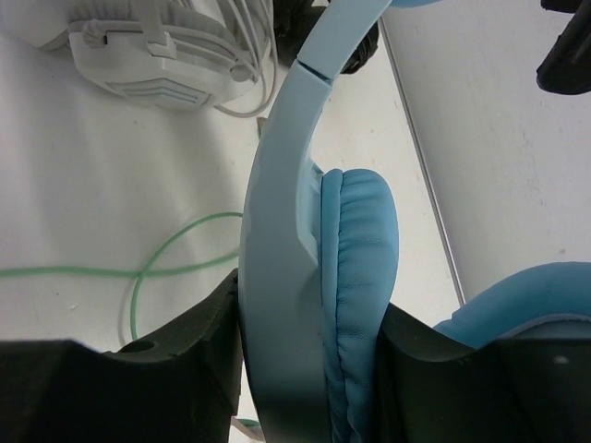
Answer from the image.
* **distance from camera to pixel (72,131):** 253 millimeters.
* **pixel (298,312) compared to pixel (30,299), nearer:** Pixel (298,312).
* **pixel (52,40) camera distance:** 232 millimeters.
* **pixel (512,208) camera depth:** 552 millimeters.
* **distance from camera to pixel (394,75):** 554 millimeters.
